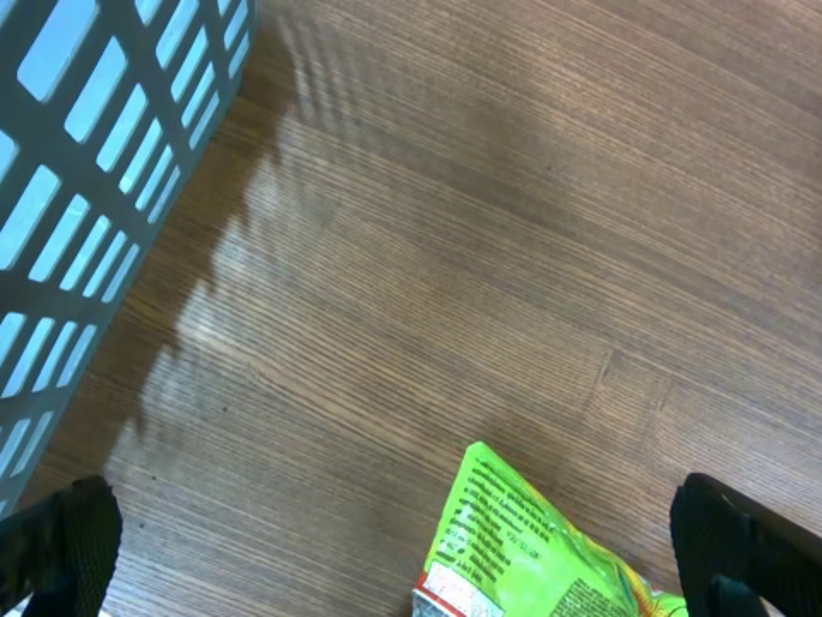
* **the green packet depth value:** 251 mm
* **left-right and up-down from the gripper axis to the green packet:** right: 52 mm, then down: 141 mm
